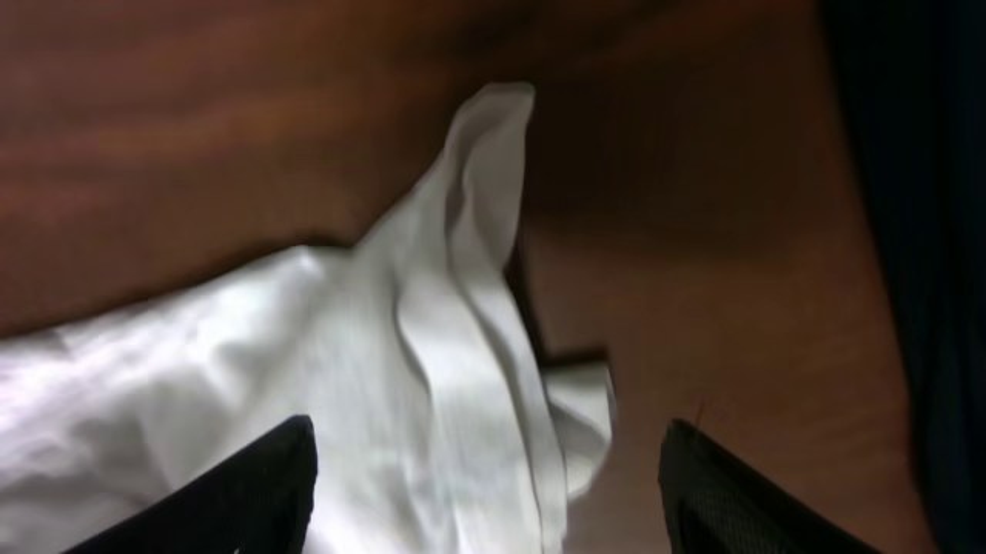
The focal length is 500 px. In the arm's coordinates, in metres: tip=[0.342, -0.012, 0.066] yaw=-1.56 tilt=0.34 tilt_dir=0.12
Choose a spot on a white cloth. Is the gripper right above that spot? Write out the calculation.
White cloth: at (364, 337)
Where the gripper would land: (497, 356)
Gap right in the image ≈ -0.046 m
Gap up in the image ≈ 0.005 m
Image right, in the arm's axes = (cos(yaw), sin(yaw)) = (cos(-1.56), sin(-1.56)) = (0.011, -1.000)
Image up, in the arm's axes = (-sin(yaw), cos(yaw)) = (1.000, 0.011)
Move = gap right * image right + gap up * image up = -0.046 * (0.011, -1.000) + 0.005 * (1.000, 0.011) = (0.004, 0.046) m
Target = tip + move = (0.342, -0.012) + (0.004, 0.046) = (0.346, 0.034) m
Distance to move = sqrt(0.004^2 + 0.046^2) = 0.046 m
Lined up (within 0.02 m)? 0.046 >= 0.02, so no
